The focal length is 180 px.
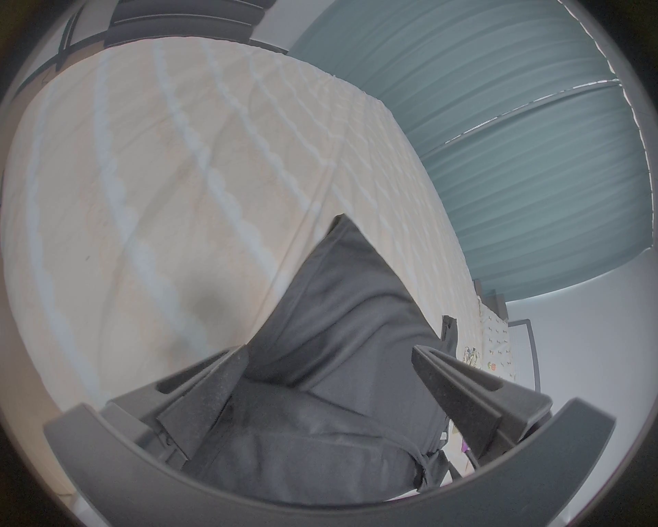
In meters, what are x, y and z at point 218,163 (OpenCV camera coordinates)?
(-0.100, -0.091, 0.134)

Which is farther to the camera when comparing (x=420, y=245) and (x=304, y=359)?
(x=420, y=245)

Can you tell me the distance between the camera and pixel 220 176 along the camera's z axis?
133 millimetres

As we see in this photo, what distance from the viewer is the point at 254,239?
143 millimetres

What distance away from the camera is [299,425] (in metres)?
0.115

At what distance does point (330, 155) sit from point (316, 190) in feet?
0.298

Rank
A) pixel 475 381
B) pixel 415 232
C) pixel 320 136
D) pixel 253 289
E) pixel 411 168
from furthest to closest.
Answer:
pixel 411 168
pixel 415 232
pixel 320 136
pixel 253 289
pixel 475 381

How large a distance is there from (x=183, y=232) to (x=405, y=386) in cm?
33.2

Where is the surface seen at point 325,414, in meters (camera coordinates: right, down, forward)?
(-0.003, 0.138, 0.133)

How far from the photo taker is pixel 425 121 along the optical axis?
1.016 meters

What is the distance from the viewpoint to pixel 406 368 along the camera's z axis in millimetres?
241

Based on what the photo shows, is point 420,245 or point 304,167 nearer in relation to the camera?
point 304,167

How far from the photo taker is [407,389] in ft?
0.761

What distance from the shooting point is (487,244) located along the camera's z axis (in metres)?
1.244

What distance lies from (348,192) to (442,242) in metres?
0.585

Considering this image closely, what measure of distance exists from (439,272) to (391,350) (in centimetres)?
36.9

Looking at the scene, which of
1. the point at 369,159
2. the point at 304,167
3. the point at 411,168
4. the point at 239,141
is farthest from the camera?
the point at 411,168

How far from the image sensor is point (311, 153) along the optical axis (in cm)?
22.4

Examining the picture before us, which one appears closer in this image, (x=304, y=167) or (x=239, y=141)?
(x=239, y=141)

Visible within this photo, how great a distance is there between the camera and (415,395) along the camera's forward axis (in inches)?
9.56

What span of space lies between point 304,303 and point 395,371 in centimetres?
17.9

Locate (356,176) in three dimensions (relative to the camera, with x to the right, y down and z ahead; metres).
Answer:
(0.049, -0.150, 0.288)

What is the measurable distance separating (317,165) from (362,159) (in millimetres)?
154
